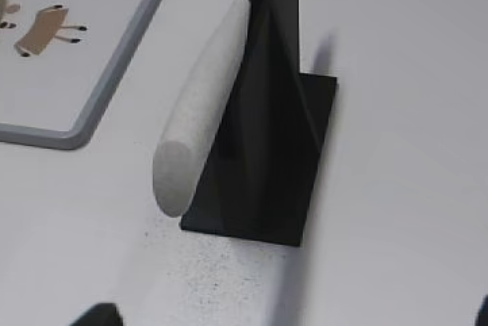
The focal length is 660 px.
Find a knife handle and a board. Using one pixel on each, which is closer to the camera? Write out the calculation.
Knife handle: pixel (181, 152), depth ≈ 27.0 cm
Board: pixel (38, 77), depth ≈ 50.4 cm
Depths: 27.0 < 50.4
Answer: knife handle
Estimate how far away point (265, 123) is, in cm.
40.1
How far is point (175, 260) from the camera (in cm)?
41.1
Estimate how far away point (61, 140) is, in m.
0.462
